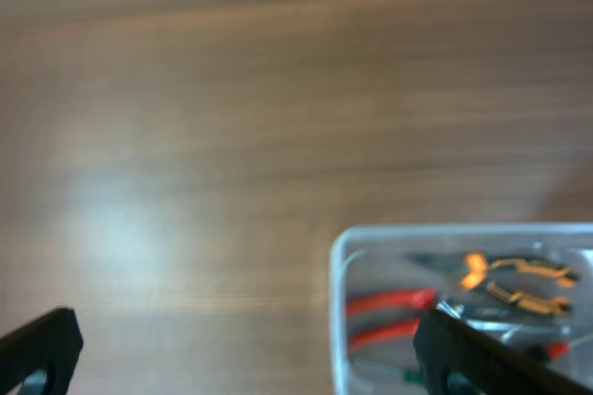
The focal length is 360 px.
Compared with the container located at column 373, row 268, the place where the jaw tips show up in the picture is lower.
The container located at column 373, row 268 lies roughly 0.330 meters from the fingertips.
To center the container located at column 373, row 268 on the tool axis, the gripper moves 0.136 meters right and 0.170 meters down.
